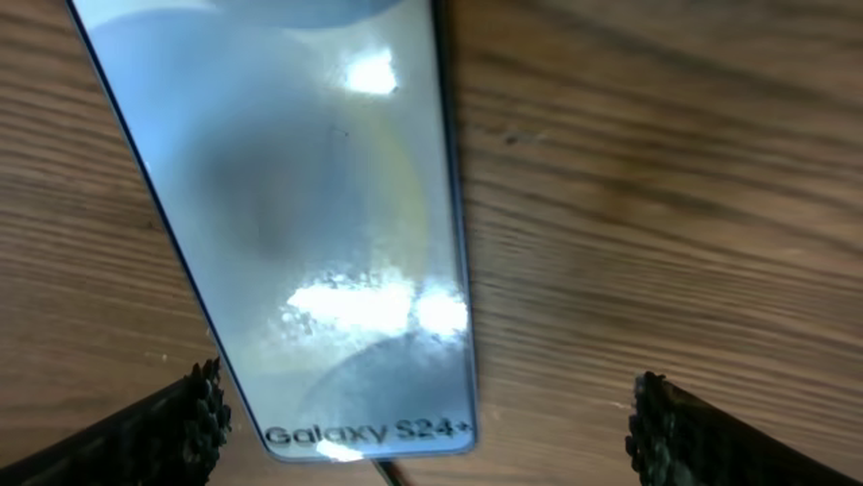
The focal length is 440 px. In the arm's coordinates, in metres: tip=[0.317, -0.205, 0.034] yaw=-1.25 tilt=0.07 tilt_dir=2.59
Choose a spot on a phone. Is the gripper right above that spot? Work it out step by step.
Phone: pixel (279, 95)
Going straight down, the gripper lands at: (435, 311)
Offset right in the picture ≈ -0.035 m
Offset up in the picture ≈ 0.058 m
Picture right, in the arm's axes = (cos(yaw), sin(yaw)) = (cos(-1.25), sin(-1.25)) = (0.315, -0.949)
Picture up, in the arm's axes = (-sin(yaw), cos(yaw)) = (0.949, 0.315)
Move = offset right · picture right + offset up · picture up = -0.035 · (0.315, -0.949) + 0.058 · (0.949, 0.315) = (0.044, 0.051) m
New position = tip + move = (0.317, -0.205) + (0.044, 0.051) = (0.361, -0.154) m
Length of the move = √(0.044² + 0.051²) = 0.067 m
Lined up (within 0.02 m)? 0.067 ≥ 0.02, so no
